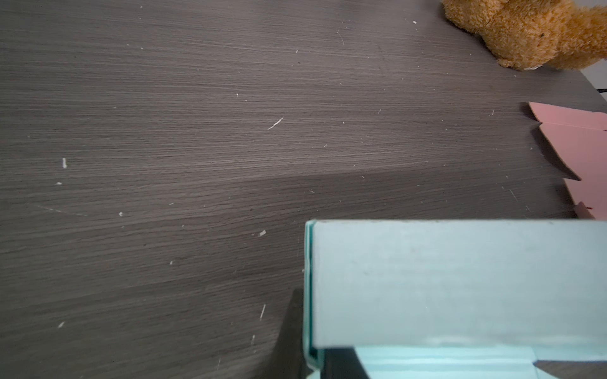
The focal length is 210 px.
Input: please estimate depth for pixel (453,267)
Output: 2.8 inches.
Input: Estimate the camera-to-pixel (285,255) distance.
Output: 7.4 inches.
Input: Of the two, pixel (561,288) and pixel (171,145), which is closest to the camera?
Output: Pixel (561,288).
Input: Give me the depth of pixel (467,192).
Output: 10.2 inches.
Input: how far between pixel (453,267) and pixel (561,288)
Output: 1.3 inches.
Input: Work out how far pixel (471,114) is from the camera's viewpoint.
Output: 12.6 inches.
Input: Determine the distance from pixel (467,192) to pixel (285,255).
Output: 9.0 inches.
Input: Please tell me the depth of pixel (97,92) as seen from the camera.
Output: 8.4 inches.
